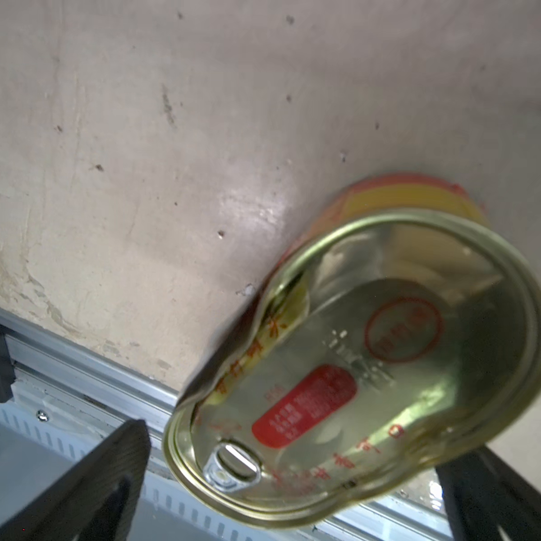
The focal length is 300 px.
- How should I move, left or right, to get my gripper in line with the can at 384,355?
= right
- which direction should the robot hand go, and how much, to face the red label at 324,391 straight on
Use centimetres. Leave out the unit. Positive means right and up.
= [0.9, 2.0]
- Does the robot need to move its hand up or down, as its camera sees things, to point at the can at 384,355?
= up
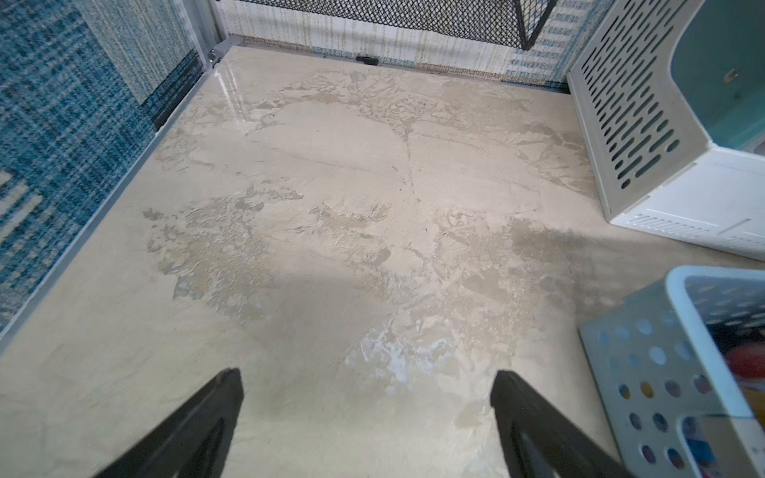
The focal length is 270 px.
- How should I move, left or right, to get my gripper in line with the light blue basket at 657,362?
= right
